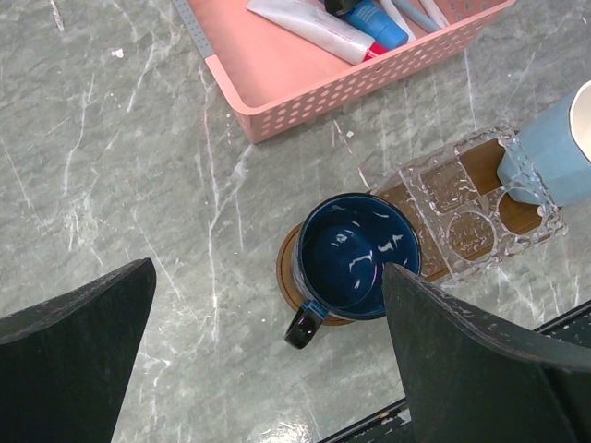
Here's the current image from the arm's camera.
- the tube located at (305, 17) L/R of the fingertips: right
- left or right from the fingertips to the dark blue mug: right
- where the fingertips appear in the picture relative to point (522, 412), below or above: above
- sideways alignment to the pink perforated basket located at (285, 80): 6 millimetres right
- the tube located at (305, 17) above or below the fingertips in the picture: above
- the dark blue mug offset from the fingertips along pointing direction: 129 millimetres
